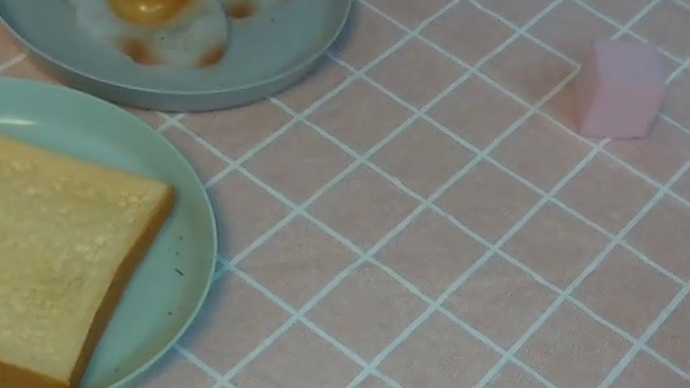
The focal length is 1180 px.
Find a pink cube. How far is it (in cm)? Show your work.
Pixel: (622, 76)
Endpoints: (620, 41), (620, 138)
Span in the image = 138 - 41 = 97 px
True span ~ 4.8 cm
Distance = focal length * true span / span in the image = 1180 * 4.8 / 97 = 58.4 cm
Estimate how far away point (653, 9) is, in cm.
67.8
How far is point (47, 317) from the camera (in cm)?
46.4
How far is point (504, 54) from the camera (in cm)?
63.7
